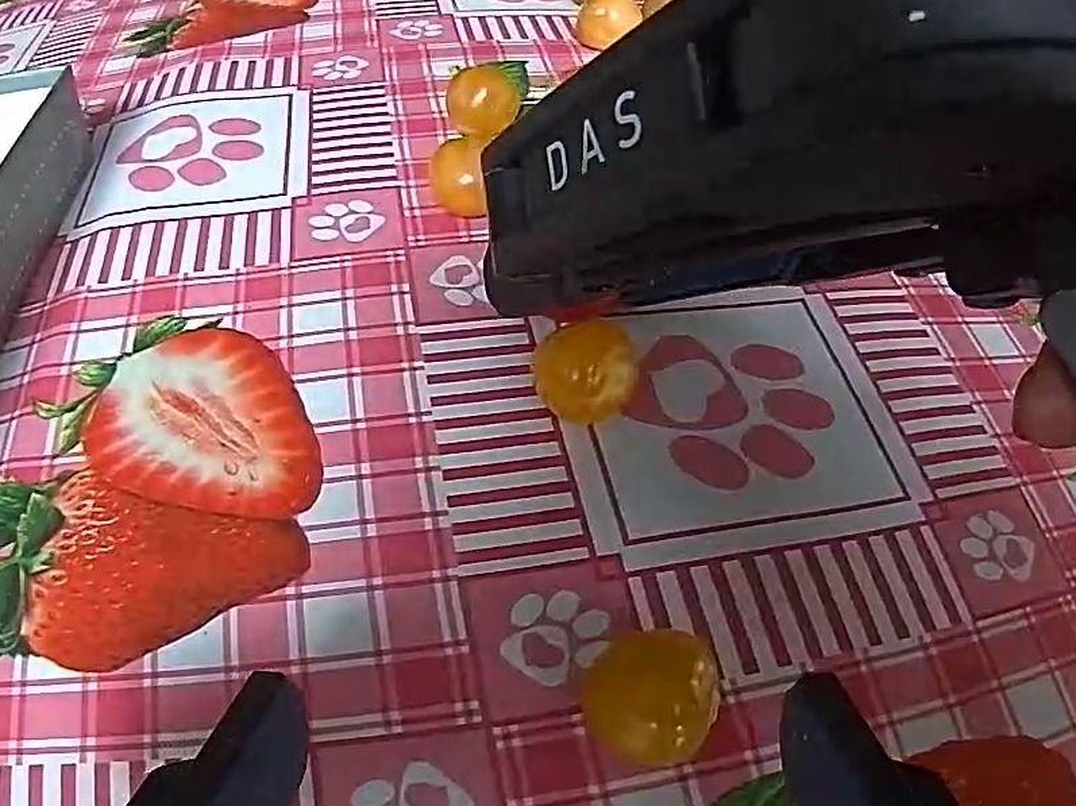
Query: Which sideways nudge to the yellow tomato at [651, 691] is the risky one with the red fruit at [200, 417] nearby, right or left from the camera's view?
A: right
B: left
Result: B: left
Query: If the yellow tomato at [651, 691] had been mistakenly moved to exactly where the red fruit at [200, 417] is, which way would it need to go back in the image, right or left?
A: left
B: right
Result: B: right
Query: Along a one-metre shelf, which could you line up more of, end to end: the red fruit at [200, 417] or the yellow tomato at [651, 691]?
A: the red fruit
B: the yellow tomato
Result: B: the yellow tomato
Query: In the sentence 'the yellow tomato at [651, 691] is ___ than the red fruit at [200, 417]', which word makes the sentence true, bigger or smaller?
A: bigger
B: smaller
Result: B: smaller
